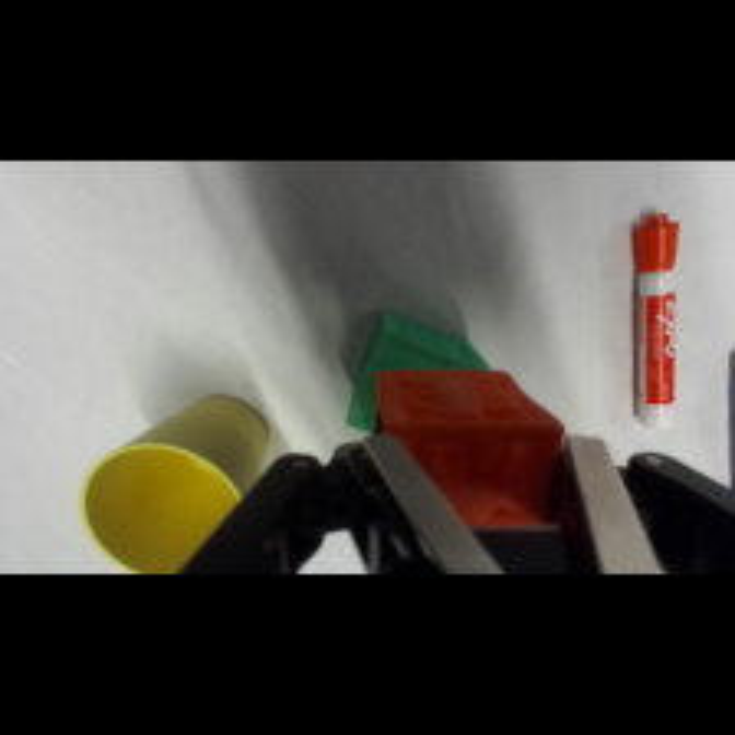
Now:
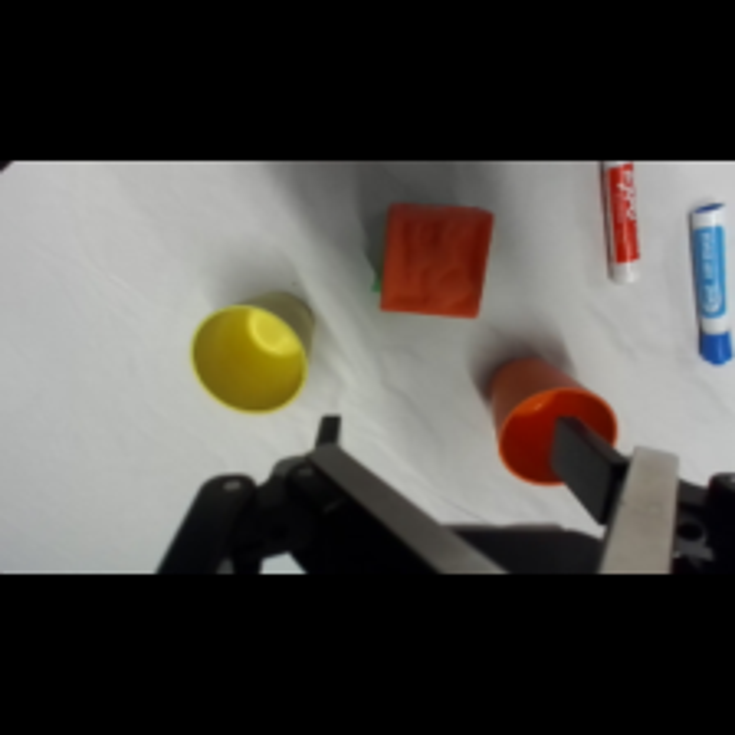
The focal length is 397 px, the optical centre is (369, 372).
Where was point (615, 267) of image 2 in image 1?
[643, 406]
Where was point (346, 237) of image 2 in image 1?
[319, 340]
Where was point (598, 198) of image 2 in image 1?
[629, 325]
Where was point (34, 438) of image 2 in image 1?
out of view
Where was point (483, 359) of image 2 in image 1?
hidden
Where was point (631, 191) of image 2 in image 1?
[672, 326]
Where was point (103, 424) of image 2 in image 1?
out of view
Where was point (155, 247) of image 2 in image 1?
[69, 329]
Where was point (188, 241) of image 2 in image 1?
[113, 325]
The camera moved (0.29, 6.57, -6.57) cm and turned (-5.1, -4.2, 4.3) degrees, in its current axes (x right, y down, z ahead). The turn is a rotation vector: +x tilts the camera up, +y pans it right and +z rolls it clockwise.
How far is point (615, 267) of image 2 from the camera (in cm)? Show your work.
Same point in image 1: (643, 406)
Lens distortion: small
With the camera's turn undone = (643, 406) rotated by (5.1, 4.2, -4.3) degrees = (688, 349)
Shift in y = 349 − 267 = 82 px
Pixels from centre = 349 − 372 = -23 px
Depth = (focal length × move down − pixels from centre × move ahead) ÷ shift = (397 × 6.57 − (-23) × (-6.57)) ÷ 82 = (2608.29 − 151.11) ÷ 82 = 2457.18 ÷ 82 = 30.0 cm
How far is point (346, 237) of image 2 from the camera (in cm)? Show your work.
Same point in image 1: (319, 340)
Lens distortion: small
With the camera's turn undone = (319, 340) rotated by (5.1, 4.2, -4.3) degrees = (344, 307)
Shift in y = 307 − 237 = 70 px
Pixels from centre = 307 − 372 = -65 px
Depth = (focal length × move down − pixels from centre × move ahead) ÷ shift = (397 × 6.57 − (-65) × (-6.57)) ÷ 70 = (2608.29 − 427.05) ÷ 70 = 2181.24 ÷ 70 = 31.2 cm
